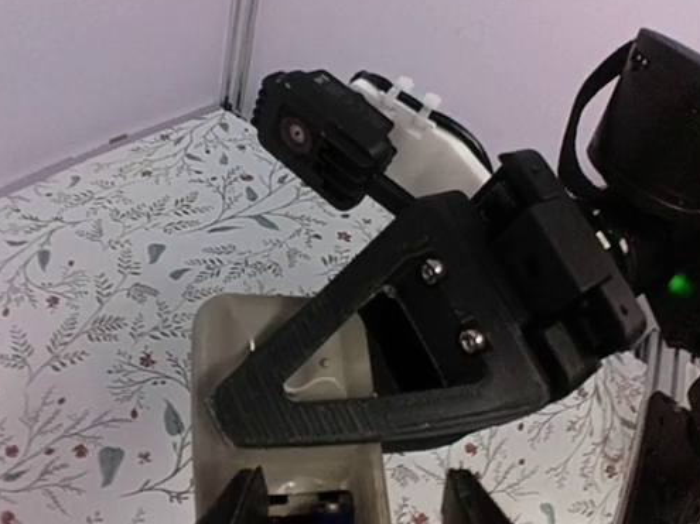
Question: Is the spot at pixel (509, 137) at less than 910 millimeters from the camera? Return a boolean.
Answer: true

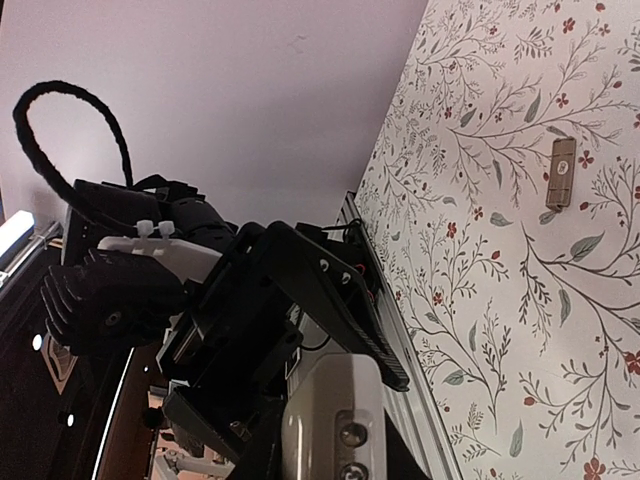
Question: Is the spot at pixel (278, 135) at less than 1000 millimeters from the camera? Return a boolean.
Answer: true

